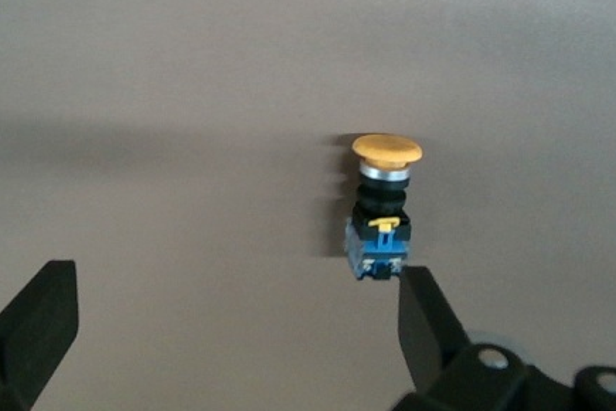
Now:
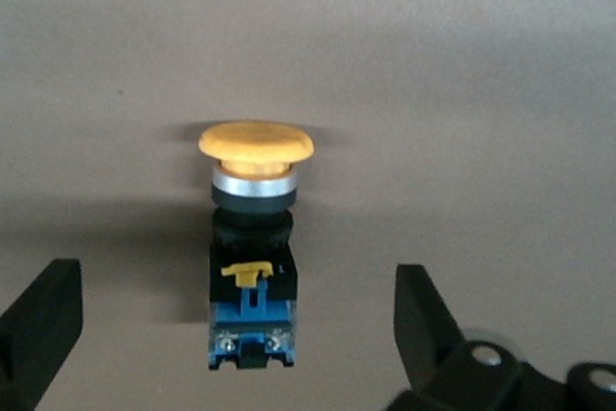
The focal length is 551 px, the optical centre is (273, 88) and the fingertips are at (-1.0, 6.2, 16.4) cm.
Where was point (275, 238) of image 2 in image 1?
[398, 205]
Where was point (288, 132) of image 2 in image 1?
[407, 143]
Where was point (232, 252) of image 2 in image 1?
[371, 212]
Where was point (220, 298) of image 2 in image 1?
[366, 238]
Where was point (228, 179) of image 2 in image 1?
[370, 169]
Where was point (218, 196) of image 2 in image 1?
[363, 178]
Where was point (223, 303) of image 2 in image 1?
[368, 241]
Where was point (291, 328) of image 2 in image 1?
[406, 256]
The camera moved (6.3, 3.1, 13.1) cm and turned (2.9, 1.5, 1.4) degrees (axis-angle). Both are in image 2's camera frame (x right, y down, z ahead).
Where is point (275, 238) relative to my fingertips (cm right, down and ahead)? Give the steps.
Match in image 1: (398, 205)
Lens distortion: small
Corrected for the turn = (398, 205) rotated by (-2.9, -1.5, -1.4) degrees = (387, 231)
Parallax in x = 387 - 275 = 112 px
Pixels from centre = 387 - 273 = 114 px
Depth = (focal length × move right - pixels from centre × move ahead) / parallax = (551 × 6.3 - 114 × 13.1) / 112 = (3471.3 - 1493.4) / 112 = 1977.9 / 112 = 17.7 cm
Right of the camera = (x - centre x) × depth / focal length = (275 - 273) × 17.7 / 551 = 0.1 cm
Down from the camera = (y - centre y) × depth / focal length = (238 - 88) × 17.7 / 551 = 4.8 cm
From the fingertips = (right, down, depth) - fingertips = (0.1, 4.8, 17.7) - (-1.0, 6.2, 16.4) = (1.1, -1.4, 1.3) cm
Would closing now pinch that exact spot? maybe
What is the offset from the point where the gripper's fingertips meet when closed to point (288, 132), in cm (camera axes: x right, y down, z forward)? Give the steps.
Match in image 1: (407, 143)
Lens distortion: small
Corrected for the turn = (407, 143) rotated by (-2.9, -1.5, -1.4) degrees = (394, 168)
Parallax in x = 394 - 288 = 106 px
Pixels from centre = 394 - 273 = 121 px
Depth = (focal length × move right - pixels from centre × move ahead) / parallax = (551 × 6.3 - 121 × 13.1) / 106 = (3471.3 - 1585.1) / 106 = 1886.2 / 106 = 17.8 cm
Right of the camera = (x - centre x) × depth / focal length = (288 - 273) × 17.8 / 551 = 0.5 cm
Down from the camera = (y - centre y) × depth / focal length = (132 - 88) × 17.8 / 551 = 1.4 cm
From the fingertips = (right, down, depth) - fingertips = (0.5, 1.4, 17.8) - (-1.0, 6.2, 16.4) = (1.5, -4.8, 1.4) cm
Would closing now pinch that exact spot? no
